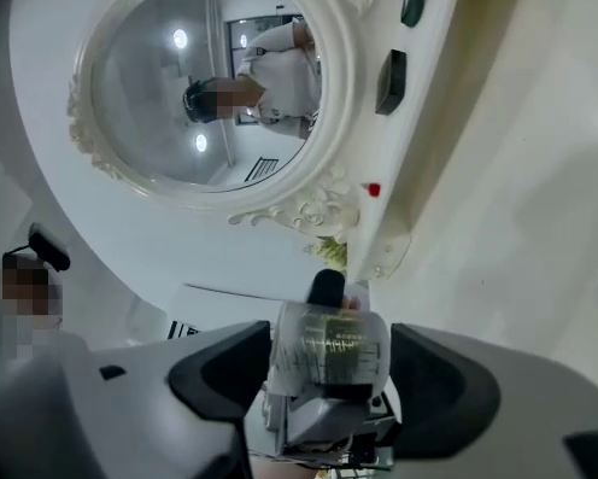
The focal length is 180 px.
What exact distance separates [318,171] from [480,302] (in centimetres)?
31.1

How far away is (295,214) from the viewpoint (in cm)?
39.9

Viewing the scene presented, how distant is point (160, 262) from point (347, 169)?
1043 mm

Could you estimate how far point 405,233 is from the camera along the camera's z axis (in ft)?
0.967

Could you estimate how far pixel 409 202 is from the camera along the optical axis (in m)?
0.277

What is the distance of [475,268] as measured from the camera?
149mm

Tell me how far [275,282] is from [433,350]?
80.1 cm

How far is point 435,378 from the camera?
1.77 inches

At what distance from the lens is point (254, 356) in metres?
0.075

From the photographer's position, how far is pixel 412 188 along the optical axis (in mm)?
262

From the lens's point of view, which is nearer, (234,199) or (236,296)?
(234,199)

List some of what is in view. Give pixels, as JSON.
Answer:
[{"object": "cap", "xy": [329, 349]}]

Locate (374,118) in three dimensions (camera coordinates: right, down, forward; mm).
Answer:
(114, -192, 240)

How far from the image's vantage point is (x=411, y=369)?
0.193ft

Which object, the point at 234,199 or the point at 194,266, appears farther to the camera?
the point at 194,266

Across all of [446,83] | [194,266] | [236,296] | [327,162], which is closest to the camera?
[446,83]

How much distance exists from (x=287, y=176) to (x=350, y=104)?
0.544 feet

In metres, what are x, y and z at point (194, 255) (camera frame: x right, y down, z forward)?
(-0.451, 0.067, 0.750)
